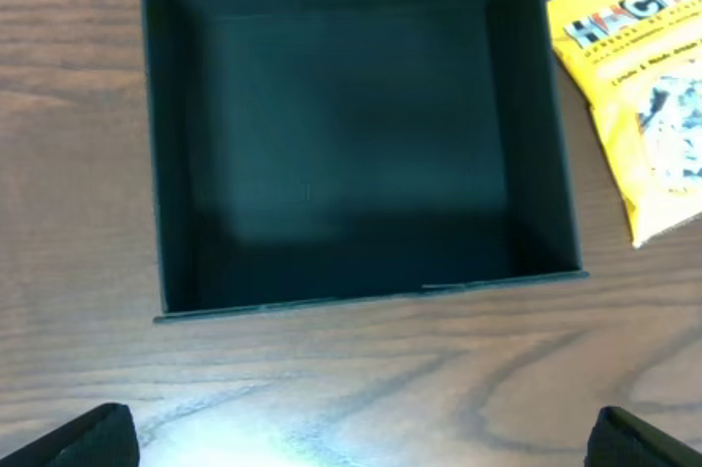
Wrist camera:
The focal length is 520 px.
Operator: State whether the gripper appears to the left or right of the yellow packet at [698, 145] in the photo.
1: left 2: right
Robot: 1: left
Operator: In terms of the image's left and right, which way does the matte black square cardboard box at [362, 177] go to reach the yellow packet at [698, 145]?
1: right 2: left
Robot: 1: right
